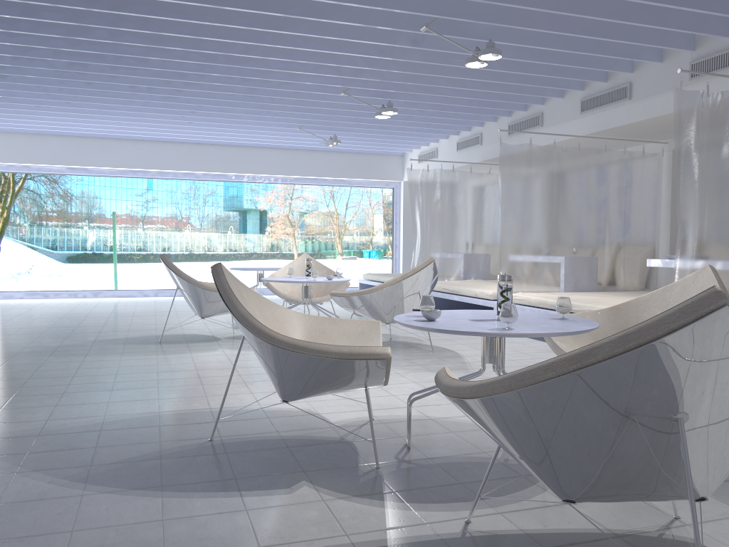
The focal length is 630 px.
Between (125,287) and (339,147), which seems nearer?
(339,147)

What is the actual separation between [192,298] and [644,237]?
468cm

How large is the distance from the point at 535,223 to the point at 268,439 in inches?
170

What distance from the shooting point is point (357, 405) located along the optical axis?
330 cm

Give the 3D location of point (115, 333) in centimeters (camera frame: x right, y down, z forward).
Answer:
(-232, 56, 589)

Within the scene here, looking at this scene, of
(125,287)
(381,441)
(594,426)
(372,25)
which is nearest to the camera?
(594,426)

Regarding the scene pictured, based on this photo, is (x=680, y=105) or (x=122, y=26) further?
(x=122, y=26)

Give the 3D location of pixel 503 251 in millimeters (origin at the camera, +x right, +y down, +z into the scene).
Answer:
(1366, -220, 6195)

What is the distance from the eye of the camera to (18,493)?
2093 mm

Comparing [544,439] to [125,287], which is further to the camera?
[125,287]

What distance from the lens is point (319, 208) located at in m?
12.5

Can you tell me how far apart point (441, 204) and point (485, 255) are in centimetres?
97

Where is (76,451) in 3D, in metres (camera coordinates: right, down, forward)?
(-1.16, 0.71, 2.53)

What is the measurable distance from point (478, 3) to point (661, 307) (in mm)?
2567

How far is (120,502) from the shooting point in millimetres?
2033

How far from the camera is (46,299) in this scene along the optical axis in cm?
946

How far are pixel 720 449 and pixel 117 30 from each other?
5140 mm

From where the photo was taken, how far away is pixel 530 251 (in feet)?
20.5

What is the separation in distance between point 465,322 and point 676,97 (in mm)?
2567

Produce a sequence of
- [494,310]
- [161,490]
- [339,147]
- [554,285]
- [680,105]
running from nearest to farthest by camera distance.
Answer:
[161,490], [494,310], [680,105], [554,285], [339,147]

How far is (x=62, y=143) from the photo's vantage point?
942 cm

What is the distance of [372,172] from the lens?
11.0 metres

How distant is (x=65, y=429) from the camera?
2.82 m
